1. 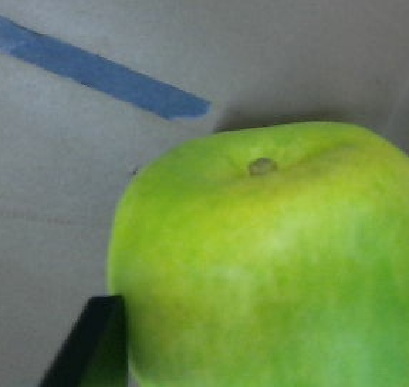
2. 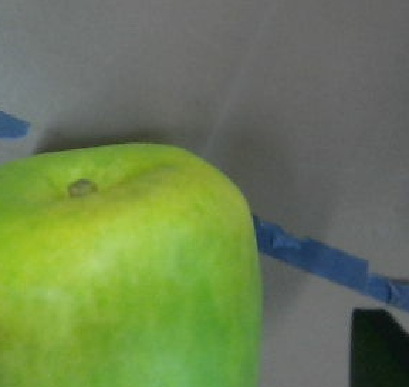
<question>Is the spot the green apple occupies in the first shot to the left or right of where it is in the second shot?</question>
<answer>Right.</answer>
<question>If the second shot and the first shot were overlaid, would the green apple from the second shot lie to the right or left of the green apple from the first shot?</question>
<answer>Left.</answer>
